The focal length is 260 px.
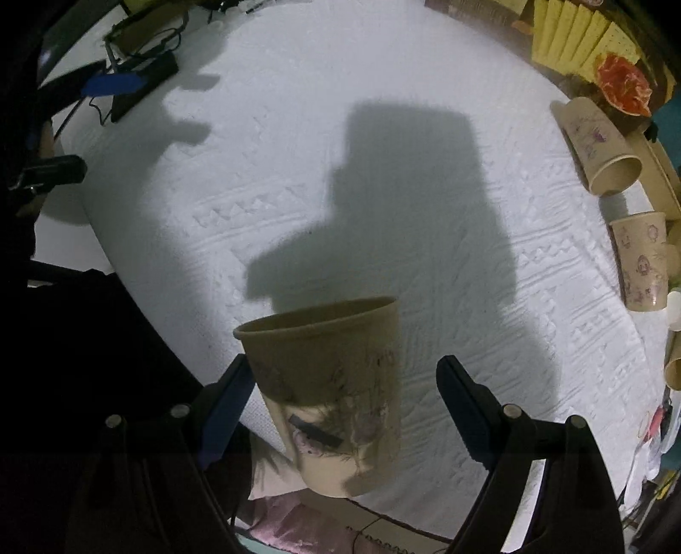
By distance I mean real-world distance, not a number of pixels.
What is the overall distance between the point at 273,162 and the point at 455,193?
129 mm

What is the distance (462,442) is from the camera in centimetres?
14.1

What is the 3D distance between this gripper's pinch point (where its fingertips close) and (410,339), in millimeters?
44

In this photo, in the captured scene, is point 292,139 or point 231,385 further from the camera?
point 292,139

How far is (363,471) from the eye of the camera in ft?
0.299

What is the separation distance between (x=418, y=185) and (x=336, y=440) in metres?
0.155

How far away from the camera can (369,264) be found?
157 mm

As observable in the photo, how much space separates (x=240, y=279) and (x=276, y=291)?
0.026m

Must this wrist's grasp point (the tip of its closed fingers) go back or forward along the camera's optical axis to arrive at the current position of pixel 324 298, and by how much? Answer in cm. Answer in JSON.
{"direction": "forward", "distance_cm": 2.7}

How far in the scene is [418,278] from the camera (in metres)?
0.154

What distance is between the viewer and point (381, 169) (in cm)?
16.3

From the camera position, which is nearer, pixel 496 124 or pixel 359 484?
pixel 359 484

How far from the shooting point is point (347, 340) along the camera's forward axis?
3.42 inches

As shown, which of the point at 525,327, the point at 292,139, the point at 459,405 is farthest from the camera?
the point at 292,139

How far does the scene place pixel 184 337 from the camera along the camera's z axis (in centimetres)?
15.7

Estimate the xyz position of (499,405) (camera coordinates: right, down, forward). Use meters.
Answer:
(0.054, 0.042, 0.072)

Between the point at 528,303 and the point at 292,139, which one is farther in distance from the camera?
the point at 292,139

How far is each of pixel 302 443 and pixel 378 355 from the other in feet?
0.161

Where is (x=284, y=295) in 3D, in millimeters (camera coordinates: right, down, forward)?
(-36, 6, 157)

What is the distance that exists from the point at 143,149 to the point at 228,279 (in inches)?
7.31

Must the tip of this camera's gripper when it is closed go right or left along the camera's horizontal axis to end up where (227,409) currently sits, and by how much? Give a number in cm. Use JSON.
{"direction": "left", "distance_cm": 4.6}

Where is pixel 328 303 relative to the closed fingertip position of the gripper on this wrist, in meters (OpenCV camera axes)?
(-0.010, -0.026, 0.024)

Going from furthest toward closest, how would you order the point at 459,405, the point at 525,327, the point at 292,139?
the point at 292,139, the point at 525,327, the point at 459,405

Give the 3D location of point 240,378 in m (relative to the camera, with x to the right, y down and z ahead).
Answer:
(-0.044, 0.039, 0.099)

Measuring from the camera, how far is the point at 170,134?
0.581ft

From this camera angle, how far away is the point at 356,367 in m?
0.088

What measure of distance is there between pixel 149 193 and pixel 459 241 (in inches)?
9.89
